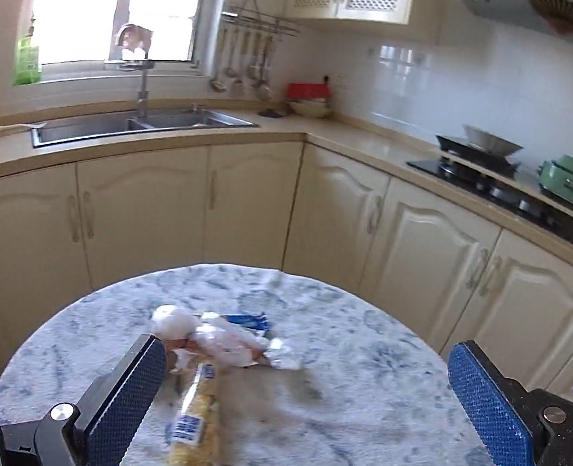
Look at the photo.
**Depth reading at point column 174, row 376?
1: 48.7 centimetres
2: 31.5 centimetres**
2

**Can you tell how far the round desk at column 359, row 435 is from the camera?
1: 49.7 centimetres
2: 87.0 centimetres
3: 16.2 centimetres
4: 28.4 centimetres**
4

**If you measured from the camera, would the yellow snack wrapper at column 194, row 424 or point column 159, row 166 be closer?
1: point column 159, row 166
2: the yellow snack wrapper at column 194, row 424**
2

**does point column 300, row 220 exceed 300 centimetres in distance from the camera
1: Yes
2: No**
2

**If I'm looking through this camera, how far away is point column 480, row 126?
1: 127.3 centimetres
2: 58.3 centimetres**
1

**How far into the scene is point column 414, row 43, counting from the camera?
1: 76.0 centimetres
2: 251.0 centimetres
3: 138.1 centimetres**
3

**How far is the round desk at column 359, row 435 located from point column 414, row 43?
1: 162.8 centimetres
2: 64.8 centimetres
3: 102.7 centimetres**
1

**Which one is deeper in the image, point column 182, row 135 or point column 155, row 12?
1: point column 155, row 12
2: point column 182, row 135**
1

